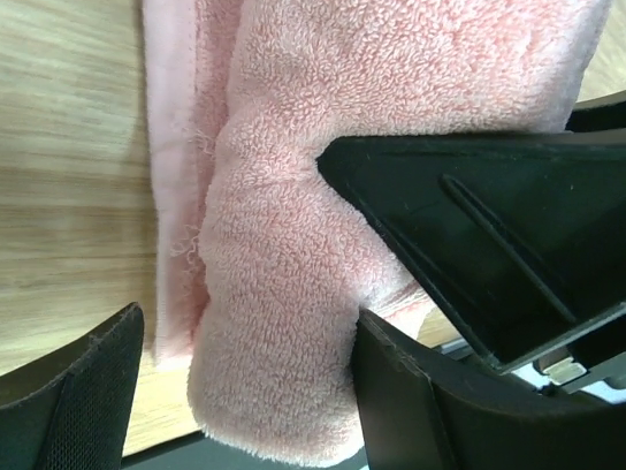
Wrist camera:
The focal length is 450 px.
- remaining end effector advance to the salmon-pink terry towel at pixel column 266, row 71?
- The salmon-pink terry towel at pixel column 266, row 71 is 3.9cm ahead.
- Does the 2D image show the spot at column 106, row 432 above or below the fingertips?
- In the 2D image, the spot at column 106, row 432 is below the fingertips.
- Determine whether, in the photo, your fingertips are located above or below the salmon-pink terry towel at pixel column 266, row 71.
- The fingertips appear below the salmon-pink terry towel at pixel column 266, row 71 in the photo.
